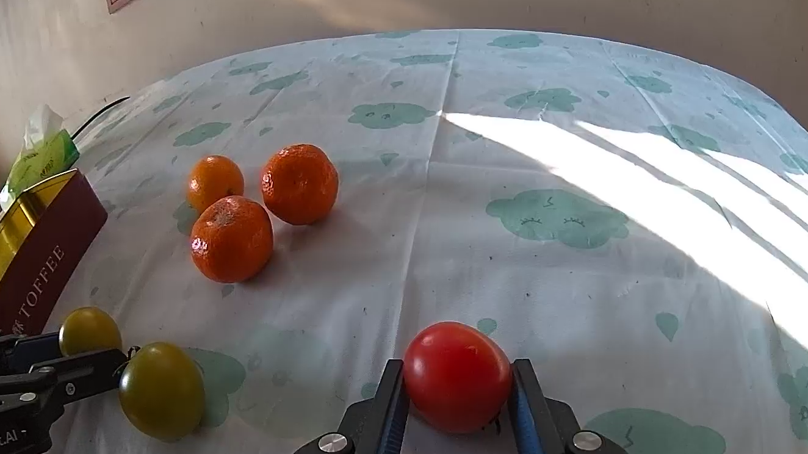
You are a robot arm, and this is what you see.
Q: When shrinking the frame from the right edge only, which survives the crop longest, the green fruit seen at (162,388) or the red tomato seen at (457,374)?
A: The green fruit.
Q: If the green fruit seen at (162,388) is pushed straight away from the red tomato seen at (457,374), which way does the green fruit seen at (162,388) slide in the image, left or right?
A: Left.
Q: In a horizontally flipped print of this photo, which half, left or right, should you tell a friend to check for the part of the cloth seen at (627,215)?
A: Left.
